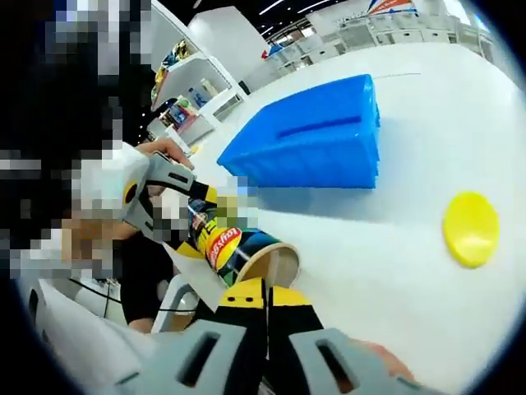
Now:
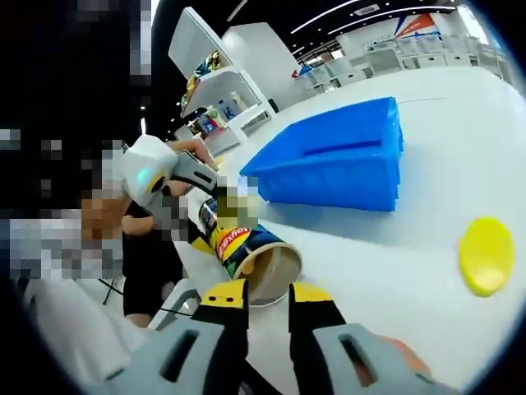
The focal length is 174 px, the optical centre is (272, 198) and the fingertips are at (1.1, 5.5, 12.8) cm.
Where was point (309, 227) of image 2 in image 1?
[293, 210]
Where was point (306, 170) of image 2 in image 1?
[283, 154]
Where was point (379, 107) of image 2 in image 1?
[354, 84]
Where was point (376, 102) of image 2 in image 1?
[352, 80]
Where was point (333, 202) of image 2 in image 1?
[313, 182]
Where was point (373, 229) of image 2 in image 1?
[357, 206]
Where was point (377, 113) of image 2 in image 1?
[353, 91]
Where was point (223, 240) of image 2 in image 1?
[214, 247]
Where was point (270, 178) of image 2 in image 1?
[247, 164]
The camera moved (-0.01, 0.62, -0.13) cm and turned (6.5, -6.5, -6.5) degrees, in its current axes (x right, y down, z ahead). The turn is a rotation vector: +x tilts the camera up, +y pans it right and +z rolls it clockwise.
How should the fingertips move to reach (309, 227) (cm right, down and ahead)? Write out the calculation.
Match in image 1: (293, 210)
Lens distortion: small
Corrected for the turn = (293, 210) rotated by (-6.5, 6.5, 6.5) degrees = (311, 234)
Disparity in y = 234 − 227 = 7 px, too small to triangulate
Depth by eye ≈ 20.6 cm
Right of the camera = (x − centre x) × depth ÷ focal length = (309 − 272) × 20.6 ÷ 174 = 4.4 cm
Down from the camera = (y − centre y) × depth ÷ focal length = (227 − 198) × 20.6 ÷ 174 = 3.4 cm
From the fingertips = (right, down, depth) − fingertips = (4.4, 3.4, 20.6) − (1.1, 5.5, 12.8) = (3.3, -2.1, 7.8) cm
Between the fingers? no
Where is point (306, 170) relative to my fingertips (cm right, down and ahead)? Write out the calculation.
Match in image 1: (283, 154)
Lens distortion: small
Corrected for the turn = (283, 154) rotated by (-6.5, 6.5, 6.5) degrees = (306, 177)
Disparity in y = 177 − 170 = 7 px, too small to triangulate
Depth by eye ≈ 17.9 cm
Right of the camera = (x − centre x) × depth ÷ focal length = (306 − 272) × 17.9 ÷ 174 = 3.5 cm
Down from the camera = (y − centre y) × depth ÷ focal length = (170 − 198) × 17.9 ÷ 174 = -2.9 cm
From the fingertips = (right, down, depth) − fingertips = (3.5, -2.9, 17.9) − (1.1, 5.5, 12.8) = (2.4, -8.4, 5.1) cm
Between the fingers? no
